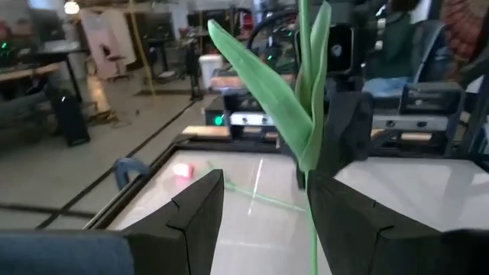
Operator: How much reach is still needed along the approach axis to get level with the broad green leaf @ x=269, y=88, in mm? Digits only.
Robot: 22
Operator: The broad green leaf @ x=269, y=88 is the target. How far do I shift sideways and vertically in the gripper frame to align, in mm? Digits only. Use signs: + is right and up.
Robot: [1, 38]
